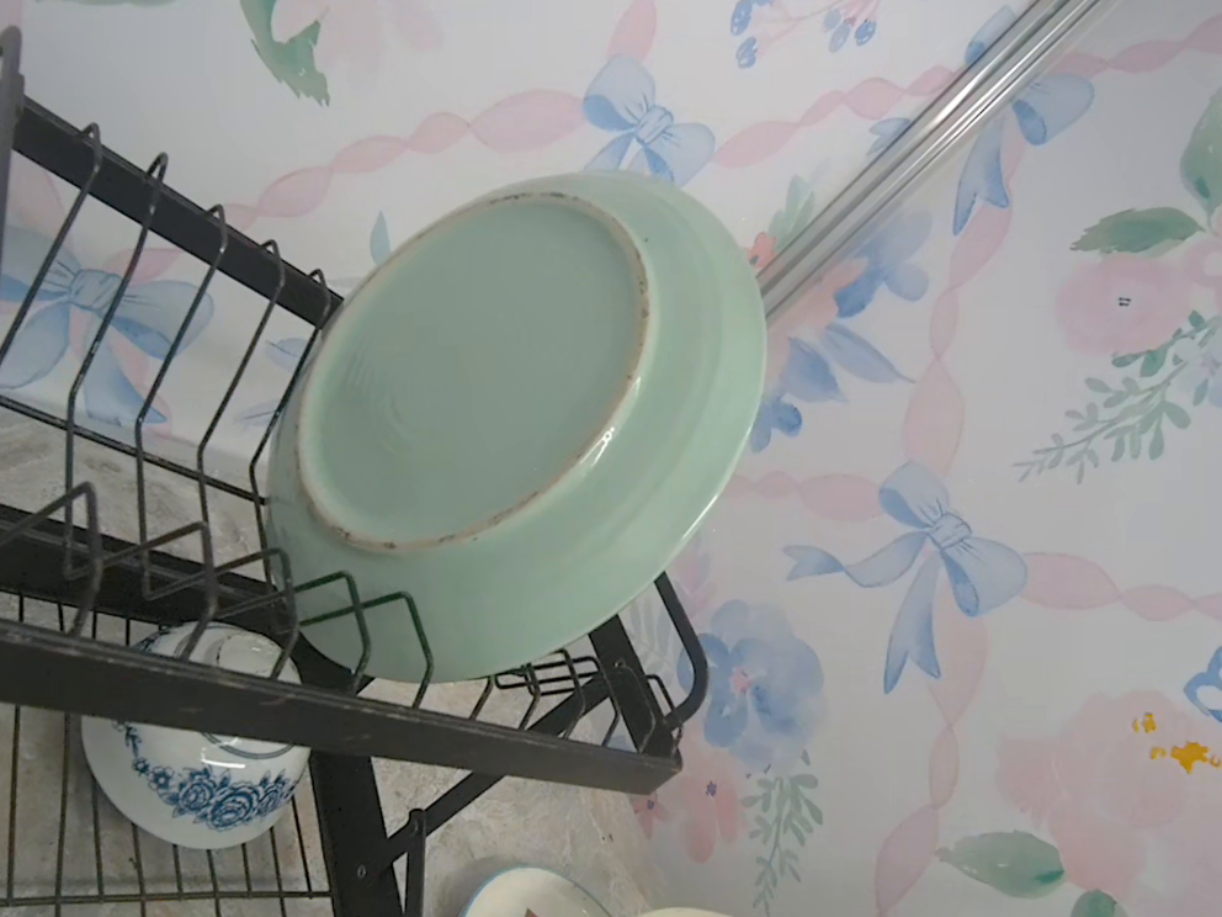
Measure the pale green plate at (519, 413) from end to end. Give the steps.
Actual size ≈ 15.9 cm
Edges: (396, 591), (678, 190)
Size in pixels = sqrt((678 - 396)^2 + (591 - 190)^2) = 490 px
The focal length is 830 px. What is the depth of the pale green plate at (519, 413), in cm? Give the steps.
Depth = focal length * actual size / size in pixels = 830 * 15.9 / 490 = 26.9 cm
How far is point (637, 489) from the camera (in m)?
0.238
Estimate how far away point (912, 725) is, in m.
0.708
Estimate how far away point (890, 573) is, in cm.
74.1
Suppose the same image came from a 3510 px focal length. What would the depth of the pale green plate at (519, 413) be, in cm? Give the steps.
Depth = focal length * actual size / size in pixels = 3510 * 15.9 / 490 = 113.9 cm
